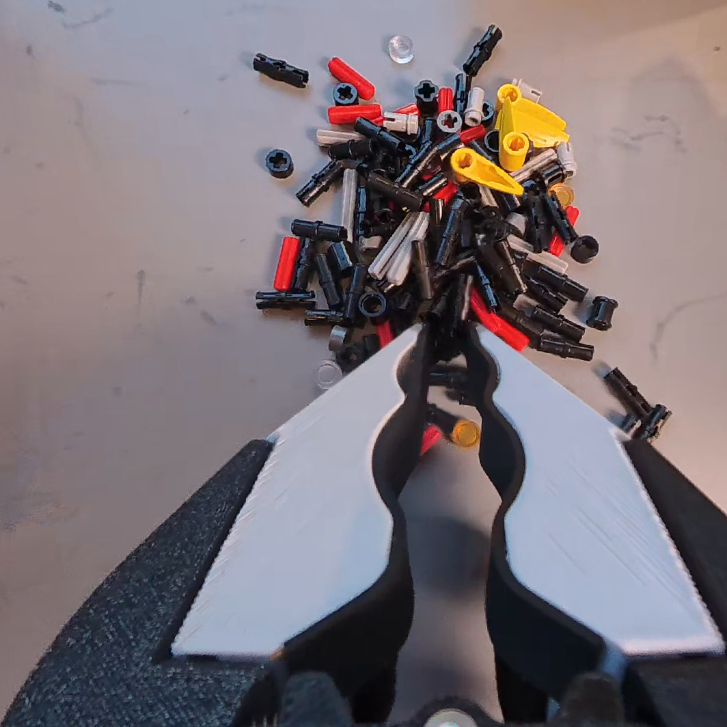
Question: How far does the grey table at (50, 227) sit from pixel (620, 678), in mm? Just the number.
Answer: 184

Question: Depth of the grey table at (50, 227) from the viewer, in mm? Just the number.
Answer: 179

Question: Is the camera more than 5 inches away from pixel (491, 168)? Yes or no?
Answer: Yes

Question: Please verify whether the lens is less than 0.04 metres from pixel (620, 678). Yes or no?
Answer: No

